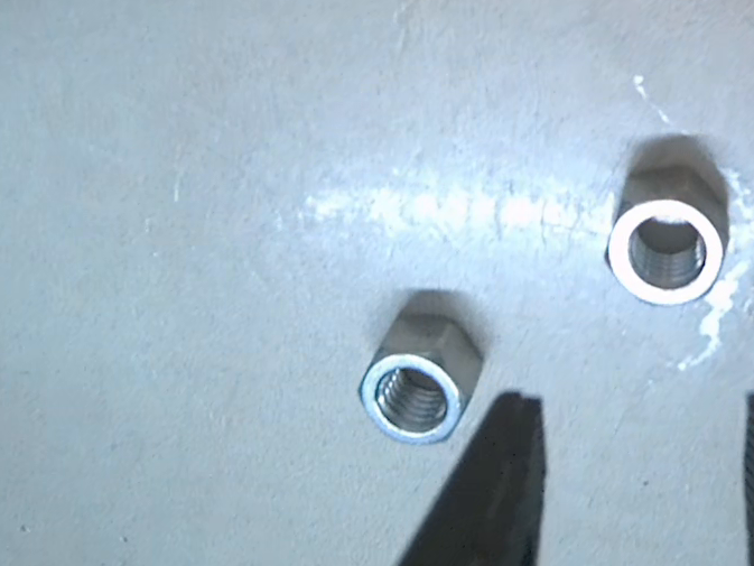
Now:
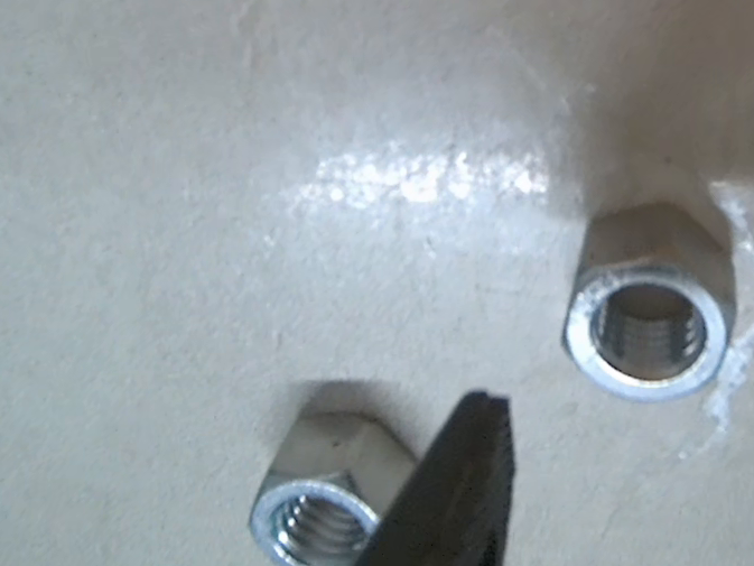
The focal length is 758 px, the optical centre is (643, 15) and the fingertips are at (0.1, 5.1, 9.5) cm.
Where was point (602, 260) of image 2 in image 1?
[635, 202]
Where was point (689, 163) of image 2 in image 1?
[701, 137]
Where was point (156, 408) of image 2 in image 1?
[289, 304]
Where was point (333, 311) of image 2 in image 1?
[435, 233]
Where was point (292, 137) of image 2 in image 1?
[424, 100]
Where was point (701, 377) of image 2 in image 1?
[700, 300]
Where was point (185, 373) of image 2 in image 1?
[317, 277]
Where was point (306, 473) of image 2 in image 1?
[406, 350]
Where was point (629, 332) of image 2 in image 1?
[650, 260]
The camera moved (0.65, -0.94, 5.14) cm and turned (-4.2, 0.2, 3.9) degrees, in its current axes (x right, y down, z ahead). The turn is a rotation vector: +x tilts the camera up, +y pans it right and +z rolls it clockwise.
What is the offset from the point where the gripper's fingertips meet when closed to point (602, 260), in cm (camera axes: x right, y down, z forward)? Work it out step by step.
Same point in image 1: (635, 202)
Lens distortion: small
With the camera's turn undone = (635, 202) rotated by (4.2, -0.2, -3.9) degrees = (643, 144)
Shift in y = 144 - 260 = -116 px
Pixels from centre = 144 - 15 = 129 px
Depth = (focal length * move down - pixels from centre * move ahead) / shift = (758 * (-0.94) - 129 * 5.14) / (-116) = (-712.52 - 663.06) / (-116) = -1375.58 / (-116) = 11.9 cm
Right of the camera ≈ -0.6 cm
Down from the camera ≈ 3.6 cm
From the fingertips = (right, down, depth) - fingertips = (-0.6, 3.6, 11.9) - (0.1, 5.1, 9.5) = (-0.7, -1.5, 2.4) cm
Between the fingers? no
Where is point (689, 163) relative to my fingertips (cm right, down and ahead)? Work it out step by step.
Same point in image 1: (701, 137)
Lens distortion: small
With the camera's turn undone = (701, 137) rotated by (4.2, -0.2, -3.9) degrees = (704, 76)
Shift in y = 76 - 163 = -87 px
Pixels from centre = 76 - 15 = 61 px
Depth = (focal length * move down - pixels from centre * move ahead) / shift = (758 * (-0.94) - 61 * 5.14) / (-87) = (-712.52 - 313.54) / (-87) = -1026.06 / (-87) = 11.8 cm
Right of the camera ≈ 0.7 cm
Down from the camera ≈ 2.1 cm
From the fingertips = (right, down, depth) - fingertips = (0.7, 2.1, 11.8) - (0.1, 5.1, 9.5) = (0.6, -3.0, 2.3) cm
Between the fingers? no
